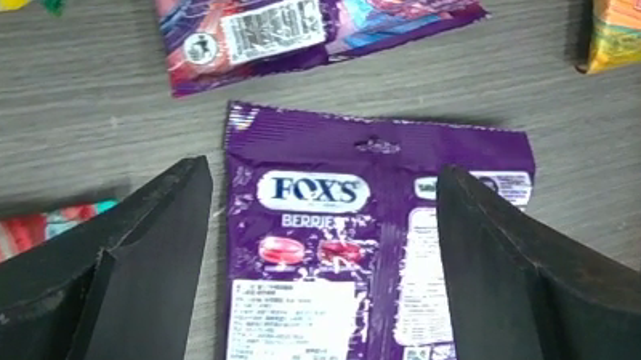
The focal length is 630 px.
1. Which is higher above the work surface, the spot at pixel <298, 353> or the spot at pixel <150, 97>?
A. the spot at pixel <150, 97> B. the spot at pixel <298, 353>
B.
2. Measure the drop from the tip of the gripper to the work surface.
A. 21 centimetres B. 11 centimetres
B.
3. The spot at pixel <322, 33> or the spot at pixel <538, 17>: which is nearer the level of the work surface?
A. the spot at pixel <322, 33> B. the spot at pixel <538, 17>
B.
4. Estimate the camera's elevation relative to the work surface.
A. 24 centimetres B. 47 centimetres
A.
